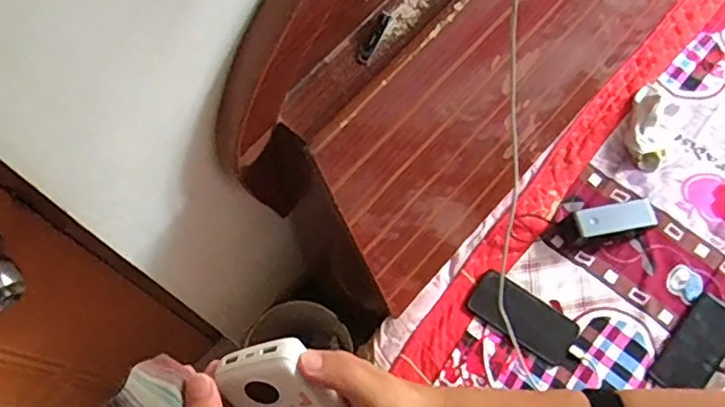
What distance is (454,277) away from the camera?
37.82 inches

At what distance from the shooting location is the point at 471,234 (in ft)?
3.27

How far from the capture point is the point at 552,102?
1105 mm

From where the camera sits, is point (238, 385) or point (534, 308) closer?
point (238, 385)

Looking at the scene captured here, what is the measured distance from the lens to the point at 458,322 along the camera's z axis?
3.046 ft

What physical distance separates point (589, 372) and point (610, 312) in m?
0.10

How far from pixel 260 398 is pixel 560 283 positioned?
689 millimetres

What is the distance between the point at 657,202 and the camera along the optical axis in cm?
101.8

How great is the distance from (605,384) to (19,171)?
2.759 ft

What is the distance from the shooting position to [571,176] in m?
1.02

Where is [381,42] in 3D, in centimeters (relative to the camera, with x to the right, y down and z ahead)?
(1.9, -17.4, 67.0)

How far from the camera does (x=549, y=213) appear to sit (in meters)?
1.00

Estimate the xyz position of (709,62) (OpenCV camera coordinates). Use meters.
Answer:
(0.609, -0.246, 1.119)

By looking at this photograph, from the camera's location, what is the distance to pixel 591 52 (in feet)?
3.78

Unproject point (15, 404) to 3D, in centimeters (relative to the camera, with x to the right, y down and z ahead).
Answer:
(-50.3, 29.2, 83.0)

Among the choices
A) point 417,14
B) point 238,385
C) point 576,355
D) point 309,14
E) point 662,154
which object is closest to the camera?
point 238,385

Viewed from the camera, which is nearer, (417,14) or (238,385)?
(238,385)

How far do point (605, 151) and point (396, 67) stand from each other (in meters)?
0.54

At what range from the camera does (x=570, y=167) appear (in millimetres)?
1031

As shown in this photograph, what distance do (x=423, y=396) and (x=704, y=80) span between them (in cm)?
95.1

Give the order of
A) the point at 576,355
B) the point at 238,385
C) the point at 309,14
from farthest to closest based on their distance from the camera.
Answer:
the point at 576,355 → the point at 309,14 → the point at 238,385

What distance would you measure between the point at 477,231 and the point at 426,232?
0.281 ft

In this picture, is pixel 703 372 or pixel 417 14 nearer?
pixel 417 14
